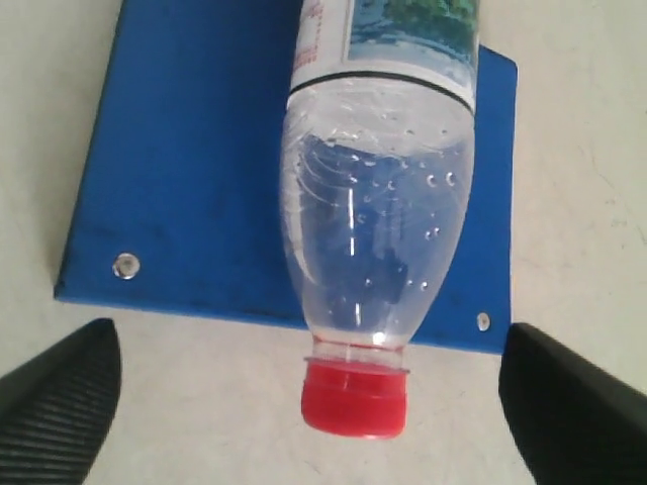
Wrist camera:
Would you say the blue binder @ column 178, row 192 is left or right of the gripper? left
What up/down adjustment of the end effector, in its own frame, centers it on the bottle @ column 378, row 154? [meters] 0.040 up
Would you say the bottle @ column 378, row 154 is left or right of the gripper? right
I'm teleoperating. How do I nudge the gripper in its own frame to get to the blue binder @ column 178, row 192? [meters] 0.048 left; 0.022 up; 0.062 forward
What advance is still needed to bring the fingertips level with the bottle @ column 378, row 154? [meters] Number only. 0.043
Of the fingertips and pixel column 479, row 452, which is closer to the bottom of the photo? Pixel column 479, row 452.
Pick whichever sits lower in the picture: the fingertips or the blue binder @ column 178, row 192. The fingertips.
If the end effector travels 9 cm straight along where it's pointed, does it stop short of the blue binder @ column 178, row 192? Nope.
